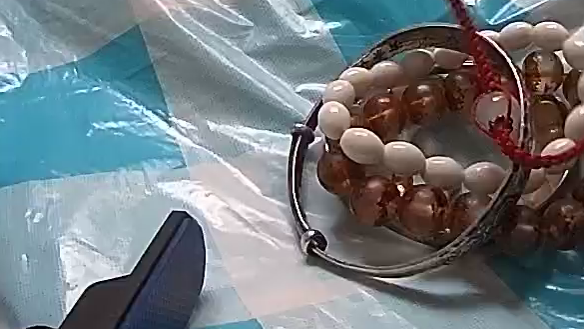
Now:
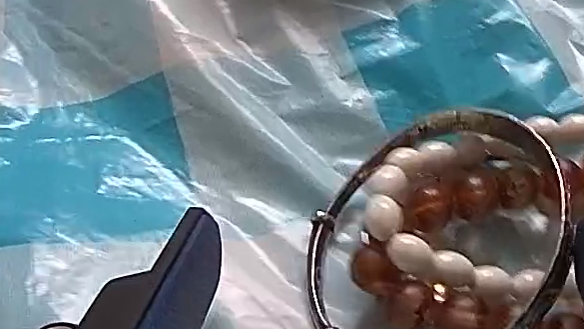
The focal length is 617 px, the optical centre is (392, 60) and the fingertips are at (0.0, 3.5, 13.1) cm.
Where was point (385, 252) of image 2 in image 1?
[341, 148]
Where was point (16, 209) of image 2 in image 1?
[14, 157]
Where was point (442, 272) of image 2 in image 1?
[393, 160]
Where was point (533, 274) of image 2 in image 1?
[484, 167]
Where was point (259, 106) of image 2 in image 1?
[227, 46]
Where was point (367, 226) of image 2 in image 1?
[325, 132]
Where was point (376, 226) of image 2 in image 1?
[331, 128]
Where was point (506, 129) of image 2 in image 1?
[444, 36]
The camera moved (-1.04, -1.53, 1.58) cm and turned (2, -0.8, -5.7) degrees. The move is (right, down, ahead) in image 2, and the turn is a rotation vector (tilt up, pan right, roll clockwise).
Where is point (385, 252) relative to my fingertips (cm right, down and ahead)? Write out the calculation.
In image 1: (341, 148)
Lens distortion: small
Without the rotation = (341, 148) rotated by (-2, 0.8, 5.7) degrees = (340, 165)
Disparity in y = 165 − 252 = -87 px
Pixels from centre = 165 − 60 = 105 px
Depth = (focal length × move down − pixels from centre × move ahead) / disparity = (617 × (-1.53) − 105 × 1.58) / (-87) = (-944.01 − 165.9) / (-87) = -1109.91 / (-87) = 12.8 cm
Right of the camera = (x − centre x) × depth / focal length = (385 − 392) × 12.8 / 617 = -0.1 cm
Down from the camera = (y − centre y) × depth / focal length = (252 − 60) × 12.8 / 617 = 4.0 cm
From the fingertips = (right, down, depth) − fingertips = (-0.1, 4.0, 12.8) − (0.0, 3.5, 13.1) = (-0.1, 0.5, -0.3) cm
If I closed now, would that point be between the fingertips? yes
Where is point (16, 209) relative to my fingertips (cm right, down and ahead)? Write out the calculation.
In image 1: (14, 157)
Lens distortion: too large to triangulate
Depth by eye ≈ 12.3 cm
Right of the camera ≈ -8.9 cm
Down from the camera ≈ 3.5 cm
From the fingertips = (right, down, depth) − fingertips = (-8.9, 3.5, 12.3) − (0.0, 3.5, 13.1) = (-8.9, 0.0, -0.8) cm
If I closed now, would that point be between the fingertips? no
